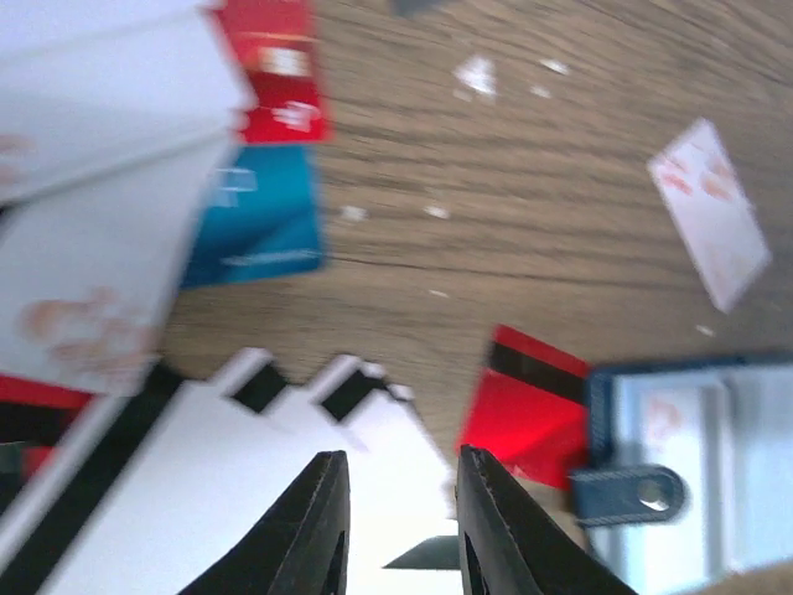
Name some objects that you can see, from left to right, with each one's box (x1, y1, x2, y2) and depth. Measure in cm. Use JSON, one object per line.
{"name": "white card", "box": [0, 131, 232, 394], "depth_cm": 13.4}
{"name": "red card", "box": [0, 376, 92, 478], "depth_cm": 12.8}
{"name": "white card", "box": [0, 14, 255, 203], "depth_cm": 13.3}
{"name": "white card", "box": [41, 386, 338, 595], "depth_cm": 14.3}
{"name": "blue card", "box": [182, 145, 326, 289], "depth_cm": 15.5}
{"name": "red card", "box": [218, 0, 330, 145], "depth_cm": 15.8}
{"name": "red card", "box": [457, 326, 589, 488], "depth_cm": 19.5}
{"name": "dark blue wallet", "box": [570, 353, 793, 595], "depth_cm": 21.3}
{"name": "white card", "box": [624, 384, 734, 595], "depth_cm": 21.4}
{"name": "white card", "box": [648, 119, 772, 312], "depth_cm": 24.6}

